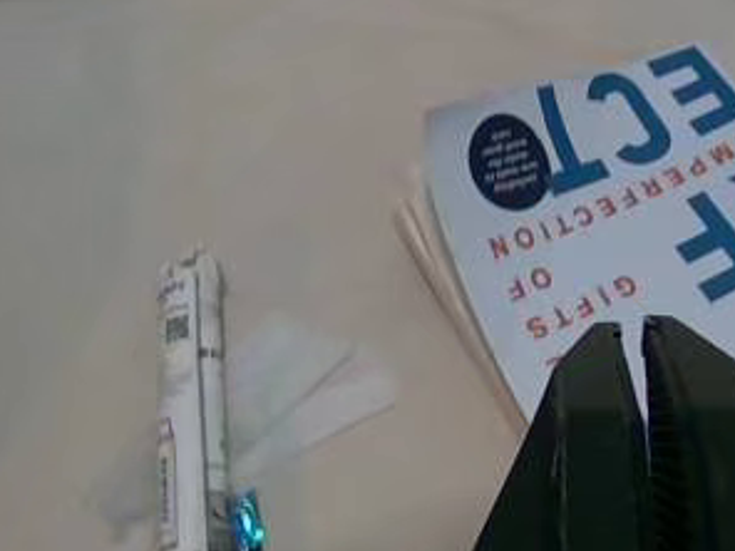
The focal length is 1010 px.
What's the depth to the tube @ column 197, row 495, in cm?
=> The depth is 36.4 cm.
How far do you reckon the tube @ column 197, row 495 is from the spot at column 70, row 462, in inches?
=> They're about 2.5 in apart.
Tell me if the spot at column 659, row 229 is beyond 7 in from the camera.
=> Yes.
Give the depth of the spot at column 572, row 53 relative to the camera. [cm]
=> 42.4 cm from the camera.
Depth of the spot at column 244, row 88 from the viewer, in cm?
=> Roughly 46.3 cm.
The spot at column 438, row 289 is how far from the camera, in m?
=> 0.384 m.
